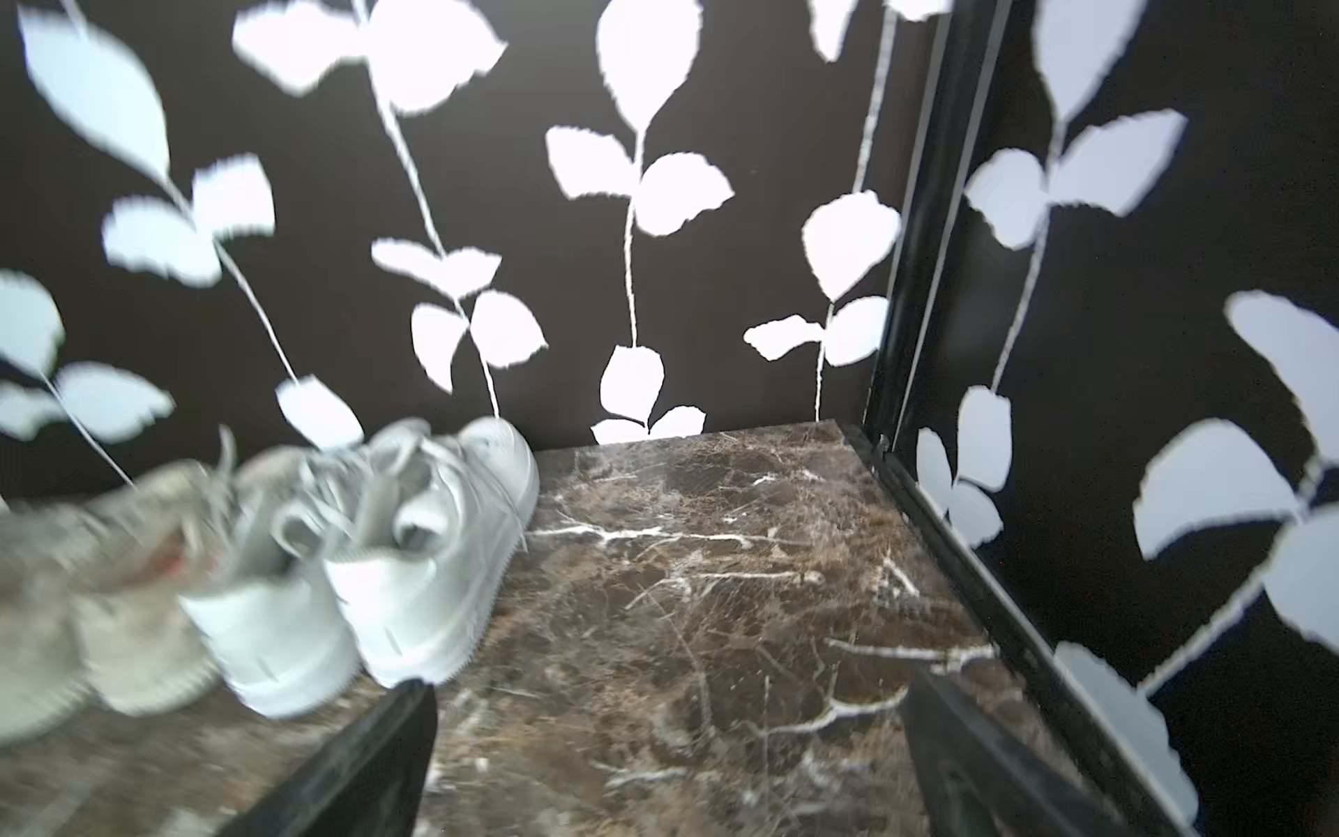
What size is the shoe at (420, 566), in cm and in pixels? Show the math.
Physical size: about 24.3 cm
Opposite edges: (363, 661), (508, 423)
Size in pixels = sqrt((508 - 363)^2 + (661 - 423)^2) = 279 px
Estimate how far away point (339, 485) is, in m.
0.366
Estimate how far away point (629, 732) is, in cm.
31.3
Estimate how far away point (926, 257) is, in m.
0.468
